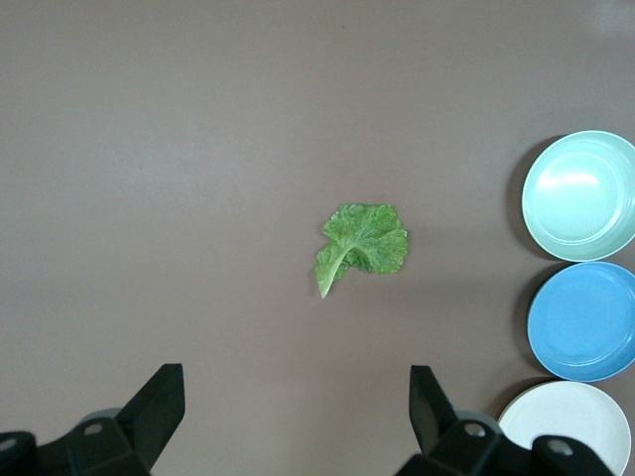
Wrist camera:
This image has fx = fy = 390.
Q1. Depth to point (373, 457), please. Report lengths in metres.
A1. I'd estimate 0.659 metres.

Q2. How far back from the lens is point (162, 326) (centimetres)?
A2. The camera is 62.5 centimetres from point (162, 326).

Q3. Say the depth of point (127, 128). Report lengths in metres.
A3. 0.584 metres or so.

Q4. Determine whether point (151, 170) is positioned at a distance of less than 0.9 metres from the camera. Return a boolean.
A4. True

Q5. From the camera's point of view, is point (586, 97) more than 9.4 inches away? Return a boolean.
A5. True

